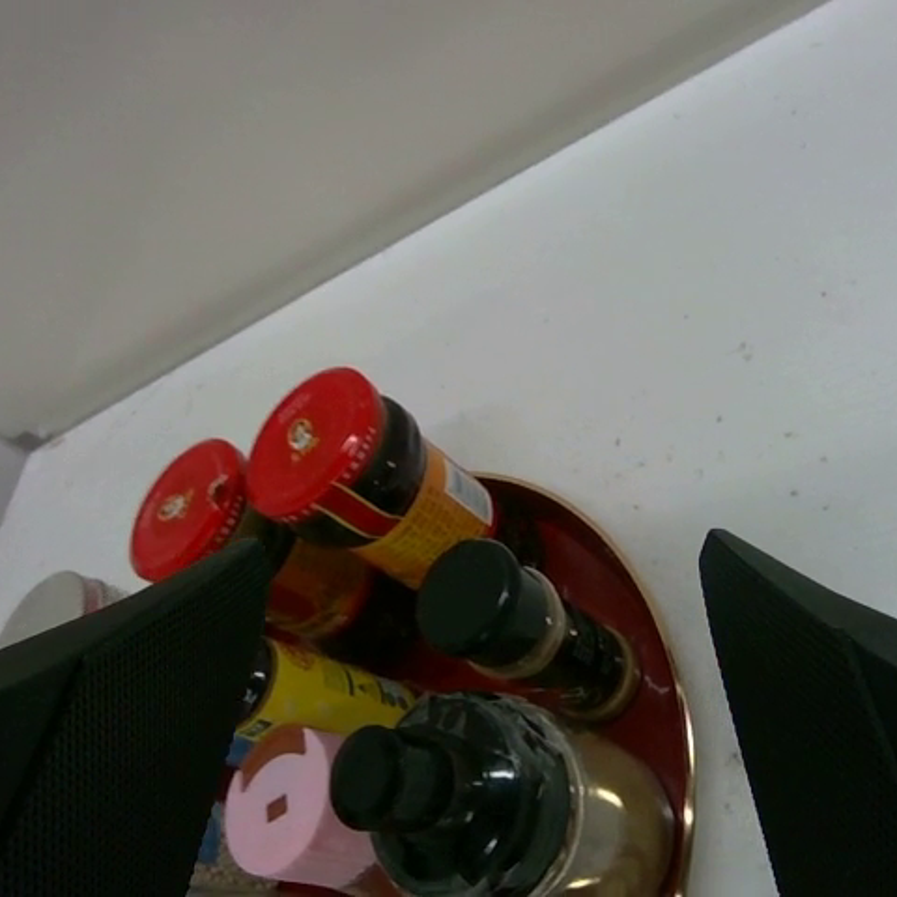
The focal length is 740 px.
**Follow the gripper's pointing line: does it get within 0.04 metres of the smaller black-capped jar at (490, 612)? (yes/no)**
No.

